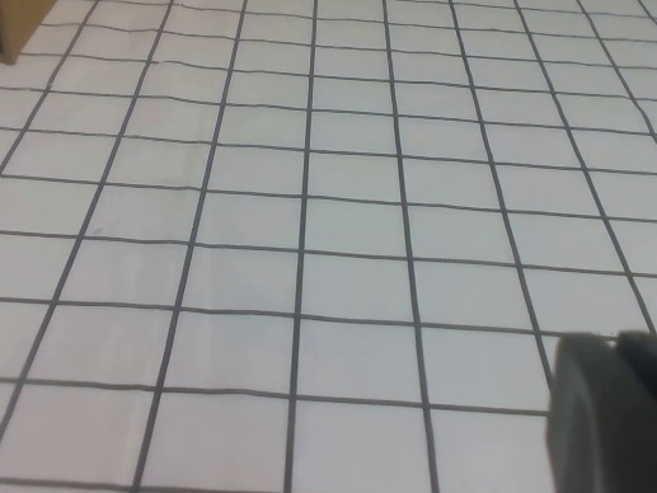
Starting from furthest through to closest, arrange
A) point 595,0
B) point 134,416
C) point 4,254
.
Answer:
point 595,0, point 4,254, point 134,416

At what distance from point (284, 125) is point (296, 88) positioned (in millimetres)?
40

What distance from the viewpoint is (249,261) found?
1.078 ft

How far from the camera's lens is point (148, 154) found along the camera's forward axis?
1.251 feet

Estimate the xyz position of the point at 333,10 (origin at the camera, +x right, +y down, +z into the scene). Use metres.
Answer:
(0.003, -0.160, 0.519)

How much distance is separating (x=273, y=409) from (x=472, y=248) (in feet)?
0.41

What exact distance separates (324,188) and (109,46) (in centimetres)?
18.1

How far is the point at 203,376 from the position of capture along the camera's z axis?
280 millimetres

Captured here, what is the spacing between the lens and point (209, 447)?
0.848ft

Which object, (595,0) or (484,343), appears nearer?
(484,343)

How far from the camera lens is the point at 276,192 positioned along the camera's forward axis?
0.37m

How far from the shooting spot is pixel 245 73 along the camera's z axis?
44.8 centimetres

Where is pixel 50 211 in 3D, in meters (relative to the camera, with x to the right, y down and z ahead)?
(-0.125, -0.016, 0.344)

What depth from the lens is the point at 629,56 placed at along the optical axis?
0.50 metres

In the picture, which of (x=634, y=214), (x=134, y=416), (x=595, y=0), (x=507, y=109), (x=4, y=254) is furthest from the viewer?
(x=595, y=0)

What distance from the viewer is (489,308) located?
318 mm

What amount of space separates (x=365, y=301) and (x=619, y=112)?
0.736 ft

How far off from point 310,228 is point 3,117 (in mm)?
176

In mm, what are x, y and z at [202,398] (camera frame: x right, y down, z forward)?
(-45, 54, 274)

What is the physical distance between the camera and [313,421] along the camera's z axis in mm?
270

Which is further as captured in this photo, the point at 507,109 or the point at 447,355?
the point at 507,109

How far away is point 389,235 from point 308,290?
52 mm

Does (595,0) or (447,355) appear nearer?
(447,355)
